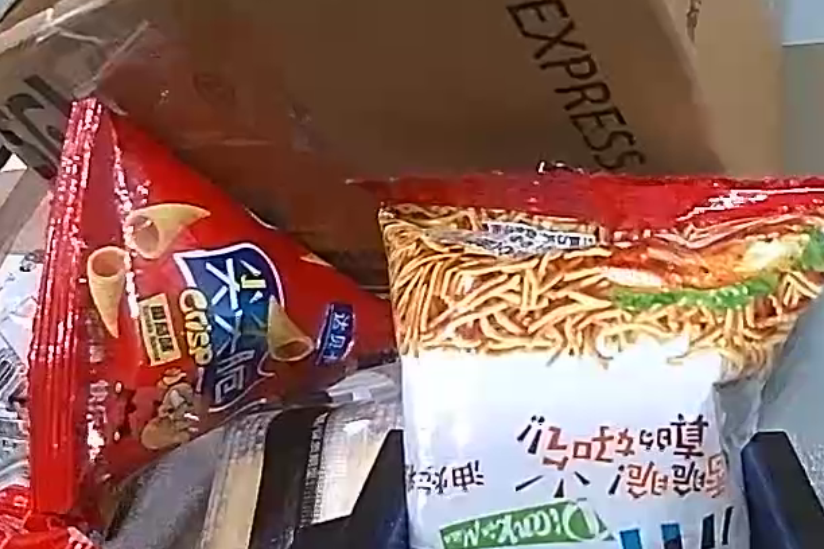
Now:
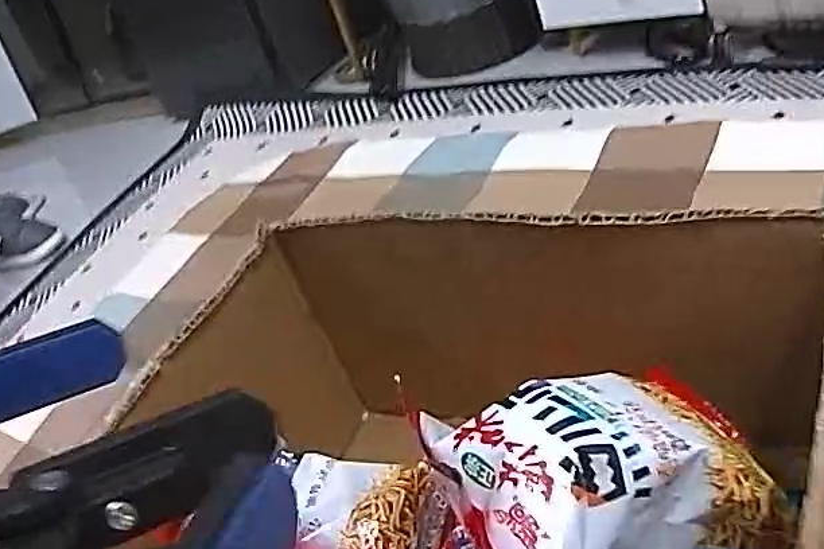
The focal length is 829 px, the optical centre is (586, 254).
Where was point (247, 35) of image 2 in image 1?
out of view
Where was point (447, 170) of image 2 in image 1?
out of view
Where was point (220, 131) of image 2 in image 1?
out of view
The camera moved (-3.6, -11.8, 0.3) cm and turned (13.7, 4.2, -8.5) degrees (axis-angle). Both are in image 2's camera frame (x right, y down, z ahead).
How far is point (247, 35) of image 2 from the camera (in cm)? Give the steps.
In image 1: out of view, so can't triangulate
Depth ~ 197.6 cm
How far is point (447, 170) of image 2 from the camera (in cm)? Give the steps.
In image 1: out of view, so can't triangulate
Depth ~ 51.6 cm
